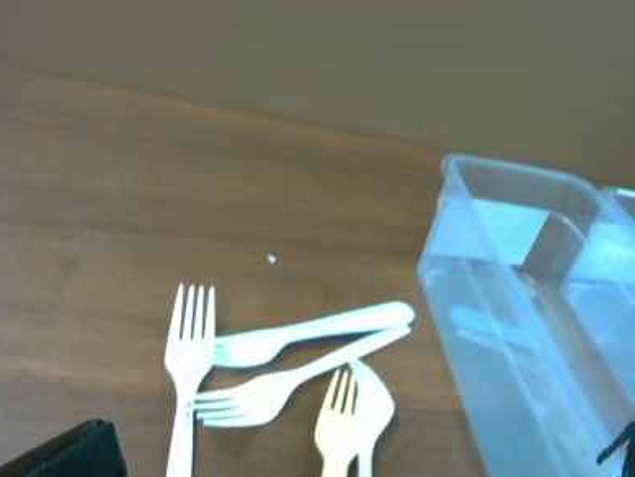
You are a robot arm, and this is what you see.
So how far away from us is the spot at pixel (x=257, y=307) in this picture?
Roughly 14.2 in.
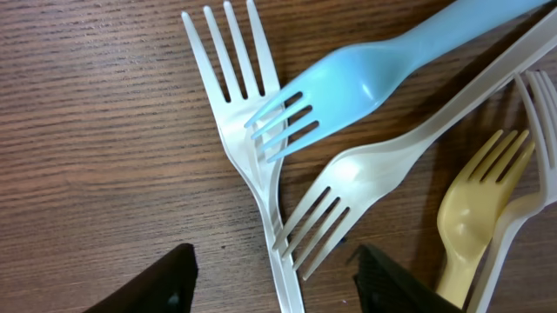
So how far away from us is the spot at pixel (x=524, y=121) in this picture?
Roughly 4.2 in.
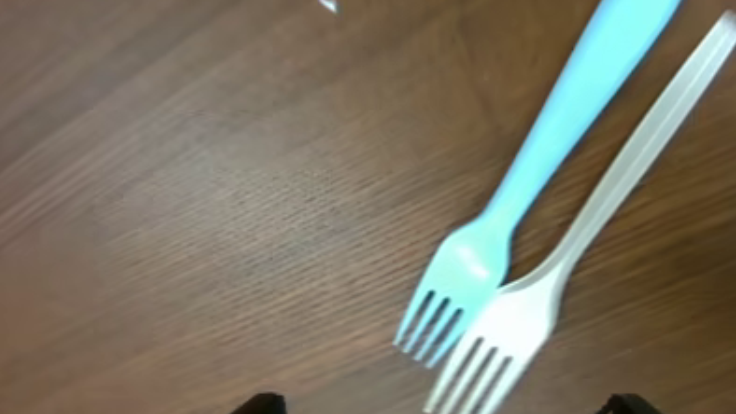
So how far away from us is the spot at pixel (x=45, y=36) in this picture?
Roughly 10.4 in.
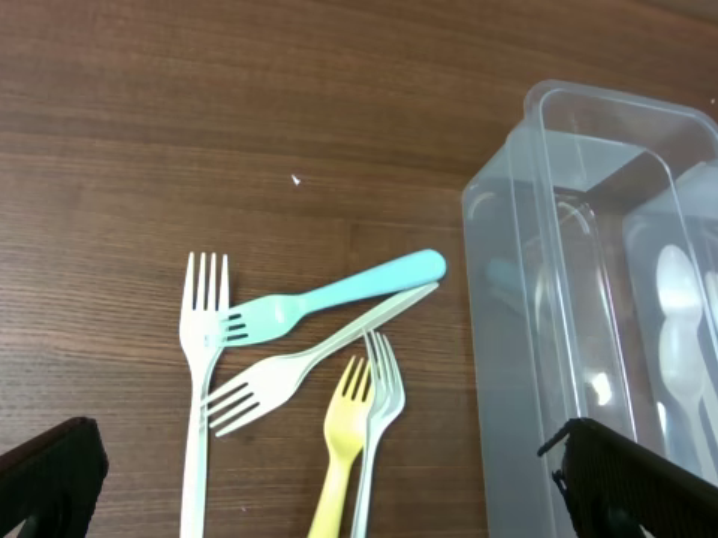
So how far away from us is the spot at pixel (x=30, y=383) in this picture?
Roughly 9.4 in.
